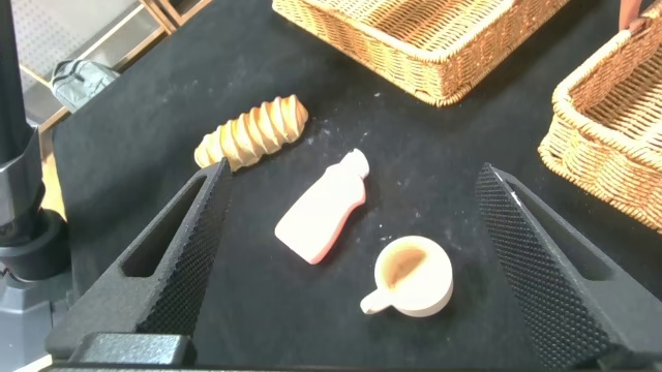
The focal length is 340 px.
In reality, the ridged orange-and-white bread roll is 56 mm wide.
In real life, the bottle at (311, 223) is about 112 mm long.
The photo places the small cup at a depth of 283 mm.
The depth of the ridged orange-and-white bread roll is 390 mm.
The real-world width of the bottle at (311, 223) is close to 48 mm.
